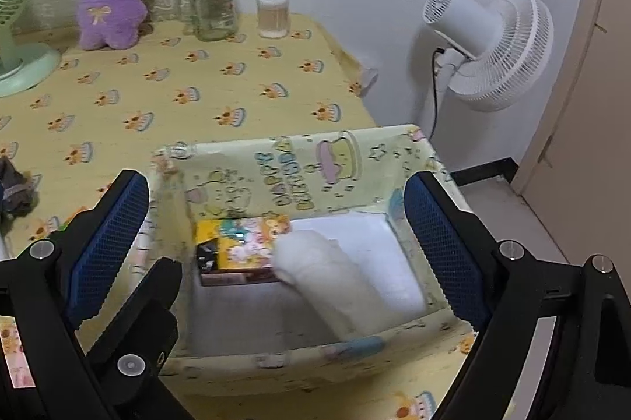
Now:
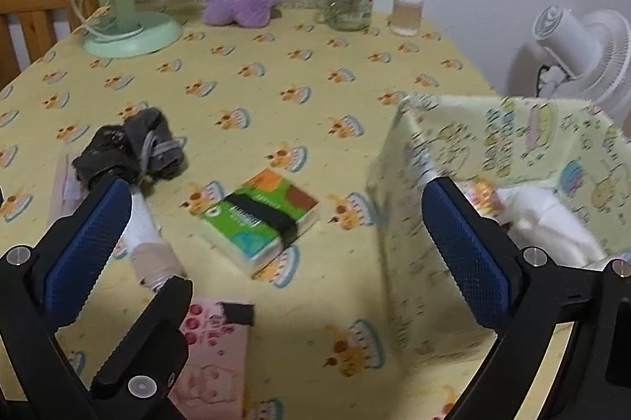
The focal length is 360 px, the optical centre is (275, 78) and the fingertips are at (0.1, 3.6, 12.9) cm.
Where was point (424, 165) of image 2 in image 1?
[150, 223]
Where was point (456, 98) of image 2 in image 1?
[217, 145]
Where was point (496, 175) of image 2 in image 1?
[296, 209]
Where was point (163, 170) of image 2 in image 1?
[15, 210]
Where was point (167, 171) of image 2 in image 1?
[18, 210]
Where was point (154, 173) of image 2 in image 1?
[11, 212]
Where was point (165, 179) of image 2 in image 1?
[20, 216]
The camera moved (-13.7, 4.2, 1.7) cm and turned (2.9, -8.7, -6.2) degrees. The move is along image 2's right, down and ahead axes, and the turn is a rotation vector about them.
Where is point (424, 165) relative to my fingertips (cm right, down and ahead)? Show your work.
Same point in image 1: (150, 223)
Lens distortion: too large to triangulate
Estimated depth ≈ 17.3 cm
Right of the camera ≈ 7.8 cm
Down from the camera ≈ 4.5 cm
From the fingertips = (right, down, depth) - fingertips = (7.8, 4.5, 17.3) - (0.1, 3.6, 12.9) = (7.7, 0.9, 4.4) cm
Between the fingers? no
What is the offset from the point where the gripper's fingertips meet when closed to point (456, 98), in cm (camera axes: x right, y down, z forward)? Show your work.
Same point in image 1: (217, 145)
Lens distortion: too large to triangulate
Estimated depth ≈ 22.9 cm
Right of the camera ≈ 12.7 cm
Down from the camera ≈ 1.4 cm
From the fingertips = (right, down, depth) - fingertips = (12.7, 1.4, 22.9) - (0.1, 3.6, 12.9) = (12.6, -2.2, 10.0) cm
Between the fingers? no
